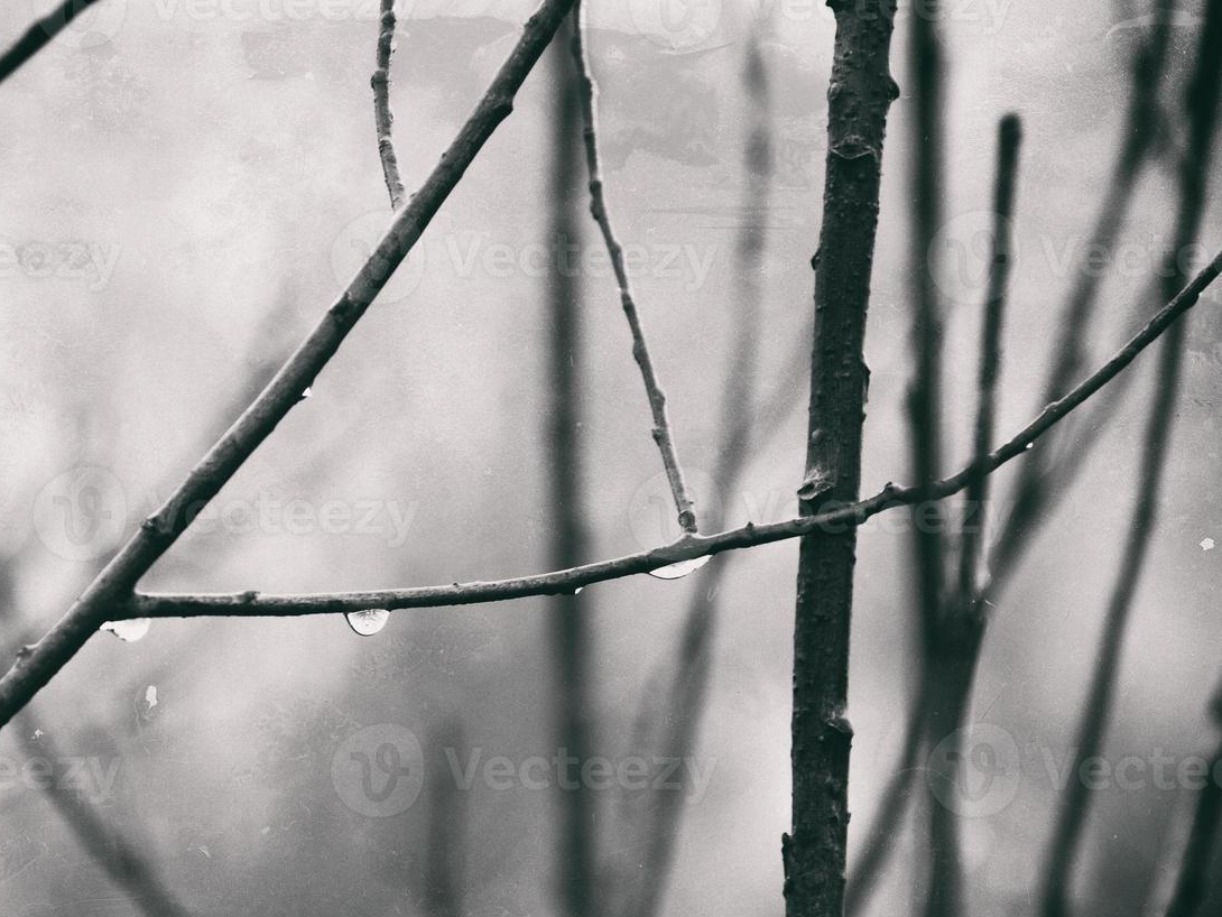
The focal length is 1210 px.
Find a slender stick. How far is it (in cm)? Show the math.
Pixel: (990, 351)
Opposite edges: (966, 602), (1012, 114)
Span in the image = √((1012 − 966)² + (602 − 114)²) = 490 px
Actual span ≈ 17.0 cm
Distance = focal length × actual span ÷ span in the image = 1210 × 17.0 ÷ 490 = 42.0 cm
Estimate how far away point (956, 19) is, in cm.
43.2
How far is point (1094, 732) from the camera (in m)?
0.406
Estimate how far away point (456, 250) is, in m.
0.426
